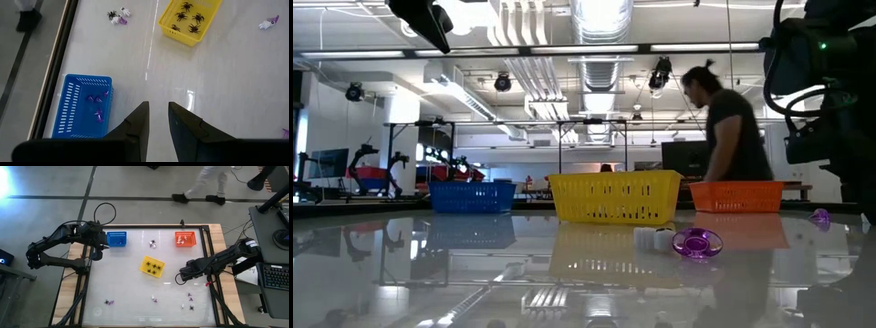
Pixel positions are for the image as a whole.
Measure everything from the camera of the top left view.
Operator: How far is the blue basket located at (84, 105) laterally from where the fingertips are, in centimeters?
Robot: Should be 16.9 cm to the left.
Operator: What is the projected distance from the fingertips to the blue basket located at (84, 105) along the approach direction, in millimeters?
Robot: Still 232 mm.
